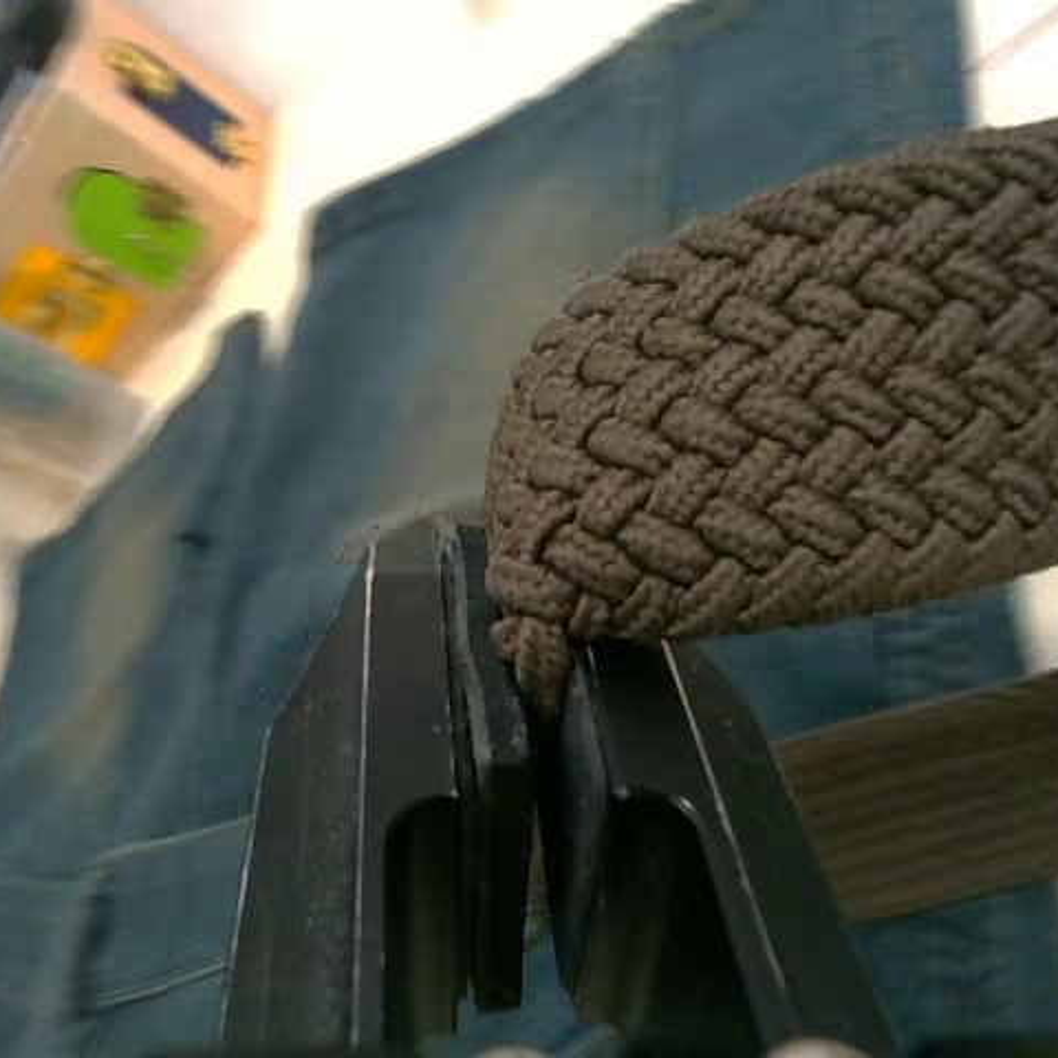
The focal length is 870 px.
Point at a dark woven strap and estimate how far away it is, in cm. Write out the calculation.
Location: (869, 395)
Opposite edges: (774, 191), (891, 607)
Apparent size = sqrt((891 - 774)**2 + (607 - 191)**2) = 432 px
True size ~ 3.4 cm
Depth = focal length * true size / apparent size = 870 * 3.4 / 432 = 6.8 cm
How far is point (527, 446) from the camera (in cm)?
7.1
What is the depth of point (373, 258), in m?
0.390
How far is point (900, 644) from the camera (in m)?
0.160
